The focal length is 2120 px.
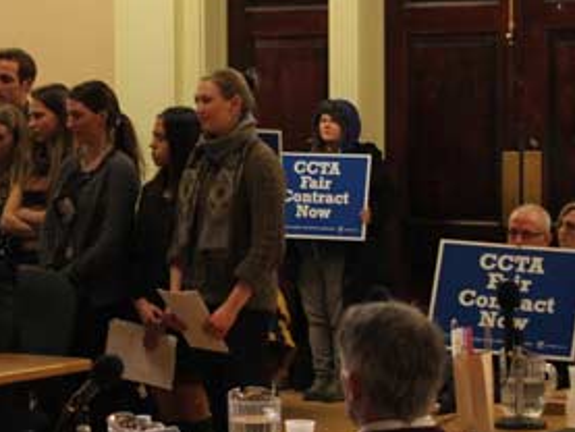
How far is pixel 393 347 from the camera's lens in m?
3.75

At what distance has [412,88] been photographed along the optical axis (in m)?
10.1

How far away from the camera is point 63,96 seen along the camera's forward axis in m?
7.47

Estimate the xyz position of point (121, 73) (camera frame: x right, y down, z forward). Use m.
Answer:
(-0.82, -0.70, 10.39)

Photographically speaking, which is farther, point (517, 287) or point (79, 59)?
point (79, 59)

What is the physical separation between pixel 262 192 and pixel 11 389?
1043 millimetres

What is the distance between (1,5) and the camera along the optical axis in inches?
424

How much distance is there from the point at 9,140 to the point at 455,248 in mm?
1868

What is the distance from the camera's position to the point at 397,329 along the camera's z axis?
12.4 feet

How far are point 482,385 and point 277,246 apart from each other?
156 cm

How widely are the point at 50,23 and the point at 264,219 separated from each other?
4170 mm

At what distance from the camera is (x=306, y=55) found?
10.3m

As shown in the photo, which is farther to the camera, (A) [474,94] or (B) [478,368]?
(A) [474,94]

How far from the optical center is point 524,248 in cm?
642

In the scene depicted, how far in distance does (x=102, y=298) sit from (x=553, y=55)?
131 inches

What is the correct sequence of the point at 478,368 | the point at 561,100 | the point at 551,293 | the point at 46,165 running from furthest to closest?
the point at 561,100 > the point at 46,165 > the point at 551,293 > the point at 478,368

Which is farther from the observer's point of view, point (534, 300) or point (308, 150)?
point (308, 150)

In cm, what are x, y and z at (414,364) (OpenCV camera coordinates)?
(22, 26, 374)

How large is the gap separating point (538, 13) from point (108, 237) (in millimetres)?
3343

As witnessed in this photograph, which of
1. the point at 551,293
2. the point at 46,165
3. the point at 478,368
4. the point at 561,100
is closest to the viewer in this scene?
the point at 478,368

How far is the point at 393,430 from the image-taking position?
12.1 feet

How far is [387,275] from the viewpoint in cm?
948

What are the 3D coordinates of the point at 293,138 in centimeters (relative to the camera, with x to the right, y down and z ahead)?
(3, -38, 1029)
